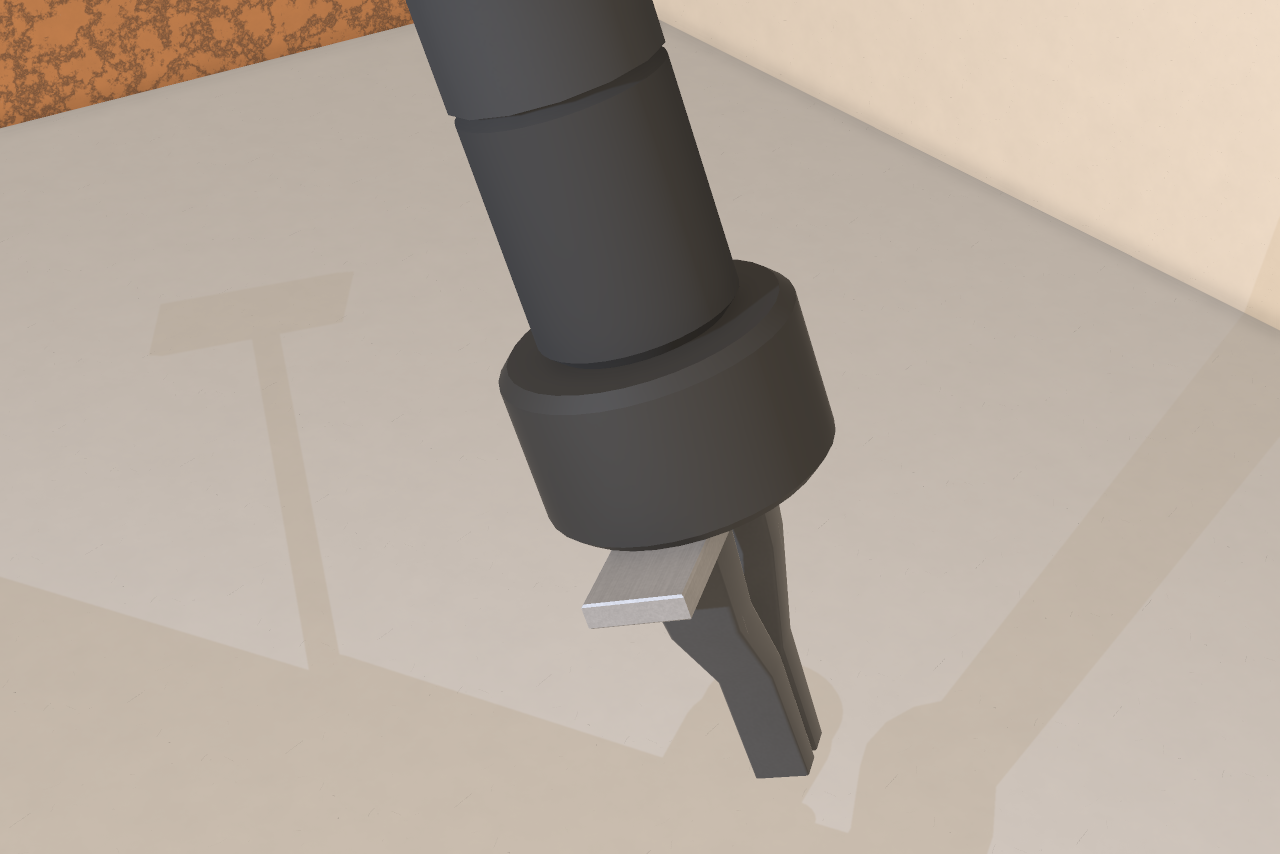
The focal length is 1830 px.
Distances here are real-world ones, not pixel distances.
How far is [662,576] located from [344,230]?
312.3 cm

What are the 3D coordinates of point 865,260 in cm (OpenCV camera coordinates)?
(41.2, -30.4, 335.0)

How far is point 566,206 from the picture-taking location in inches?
13.84

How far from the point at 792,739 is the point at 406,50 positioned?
12.665ft

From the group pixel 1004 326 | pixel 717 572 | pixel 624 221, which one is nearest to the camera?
pixel 624 221

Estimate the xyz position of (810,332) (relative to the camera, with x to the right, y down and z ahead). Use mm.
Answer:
(291, -161, 3135)

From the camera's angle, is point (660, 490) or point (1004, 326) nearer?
point (660, 490)

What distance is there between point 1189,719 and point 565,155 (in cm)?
217.3

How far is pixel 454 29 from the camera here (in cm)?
34.0

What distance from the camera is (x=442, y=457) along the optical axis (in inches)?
110.66

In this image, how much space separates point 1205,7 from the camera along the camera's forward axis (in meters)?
3.067

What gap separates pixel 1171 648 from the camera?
2467 mm

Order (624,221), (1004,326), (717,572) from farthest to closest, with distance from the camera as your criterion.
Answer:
1. (1004,326)
2. (717,572)
3. (624,221)

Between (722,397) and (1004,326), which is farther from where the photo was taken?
(1004,326)

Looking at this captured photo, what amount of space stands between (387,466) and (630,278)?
8.078 ft

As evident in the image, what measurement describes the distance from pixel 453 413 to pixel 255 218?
2.557 ft

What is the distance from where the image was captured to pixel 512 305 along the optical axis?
3195 millimetres

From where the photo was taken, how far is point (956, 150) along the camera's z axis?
3655 mm

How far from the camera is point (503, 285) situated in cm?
325.3

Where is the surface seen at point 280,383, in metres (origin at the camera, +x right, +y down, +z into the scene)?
(-0.583, -0.071, 2.977)

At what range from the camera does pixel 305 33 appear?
4096mm

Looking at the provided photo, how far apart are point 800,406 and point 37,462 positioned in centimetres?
258.8

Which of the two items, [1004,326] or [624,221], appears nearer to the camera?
[624,221]
